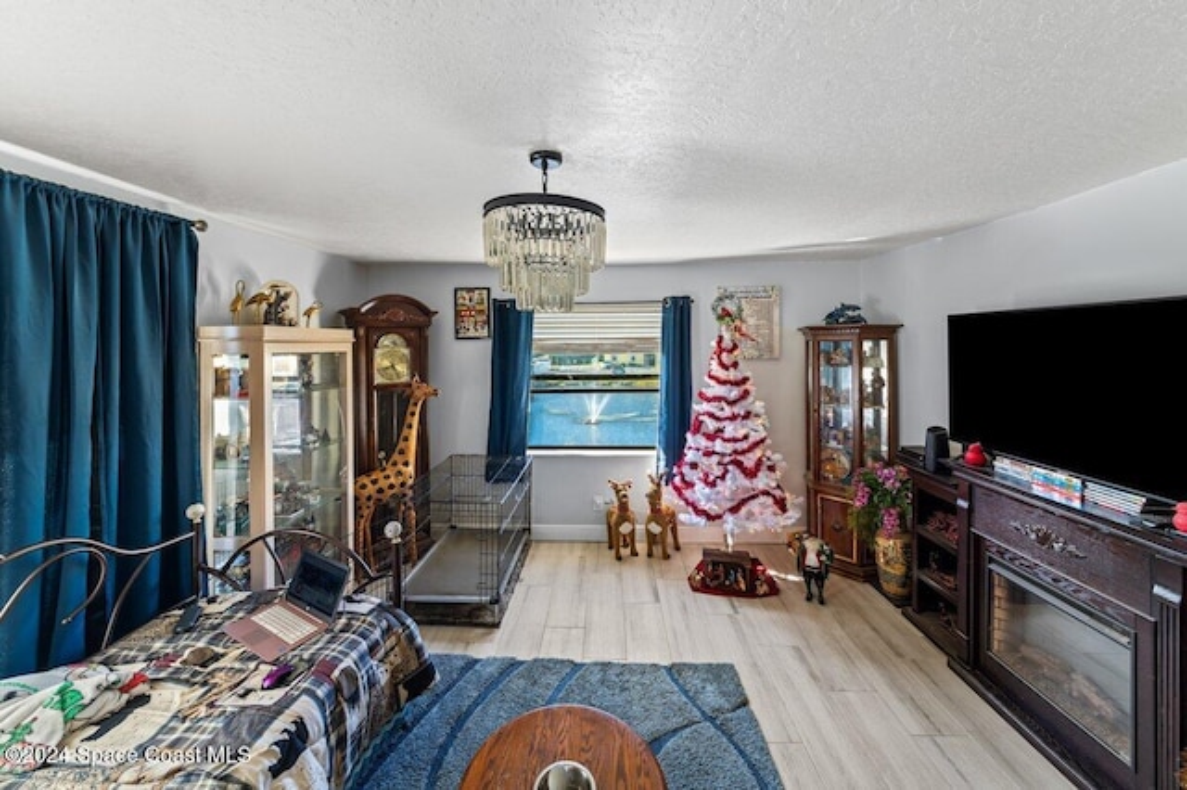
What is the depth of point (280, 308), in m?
2.990
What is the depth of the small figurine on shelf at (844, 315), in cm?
398.6
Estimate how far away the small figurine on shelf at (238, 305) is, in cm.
289.5
